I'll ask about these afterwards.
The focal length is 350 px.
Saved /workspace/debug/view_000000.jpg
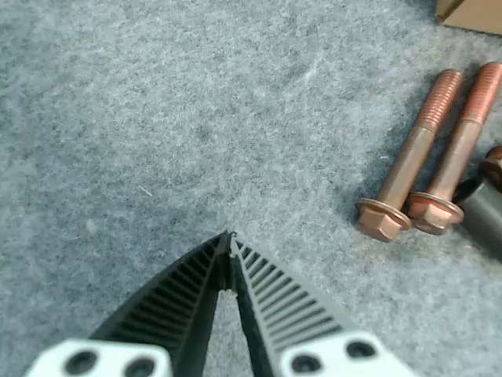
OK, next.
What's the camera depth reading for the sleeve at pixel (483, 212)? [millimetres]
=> Roughly 129 millimeters
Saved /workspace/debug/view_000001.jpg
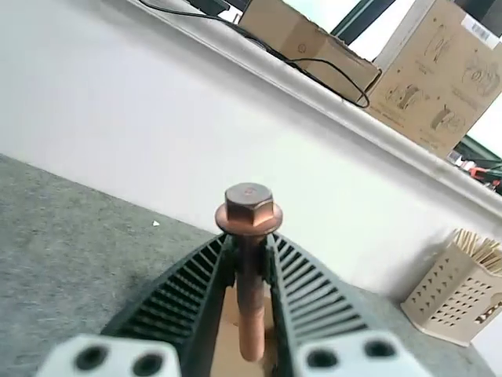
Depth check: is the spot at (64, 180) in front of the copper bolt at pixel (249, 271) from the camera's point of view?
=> No
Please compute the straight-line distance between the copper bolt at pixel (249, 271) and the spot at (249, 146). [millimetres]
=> Roughly 379 millimeters
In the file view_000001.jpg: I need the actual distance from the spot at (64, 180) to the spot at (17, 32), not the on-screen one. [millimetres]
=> Roughly 189 millimeters
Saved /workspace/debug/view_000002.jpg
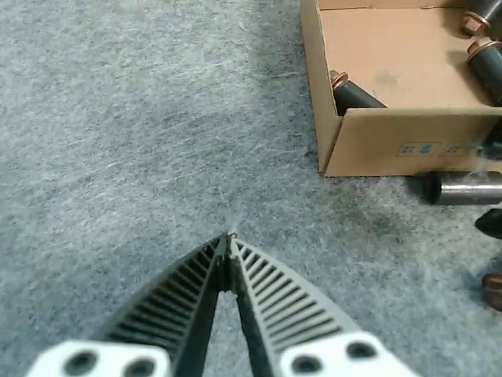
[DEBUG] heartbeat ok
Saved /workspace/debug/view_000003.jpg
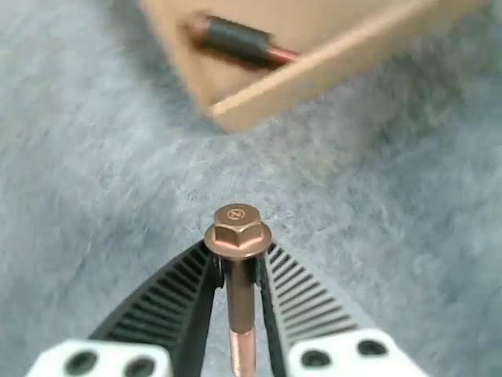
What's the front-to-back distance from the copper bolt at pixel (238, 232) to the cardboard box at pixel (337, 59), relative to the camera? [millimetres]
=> Roughly 46 millimeters
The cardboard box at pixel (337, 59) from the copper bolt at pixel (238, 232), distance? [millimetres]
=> Roughly 95 millimeters
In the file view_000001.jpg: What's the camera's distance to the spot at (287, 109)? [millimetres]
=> Roughly 484 millimeters
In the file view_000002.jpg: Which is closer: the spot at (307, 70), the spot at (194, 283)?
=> The spot at (194, 283)
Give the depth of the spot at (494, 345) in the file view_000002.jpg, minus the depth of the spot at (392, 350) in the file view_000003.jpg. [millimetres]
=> 85 millimeters
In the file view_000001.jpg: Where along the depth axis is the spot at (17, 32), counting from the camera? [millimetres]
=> Roughly 389 millimeters
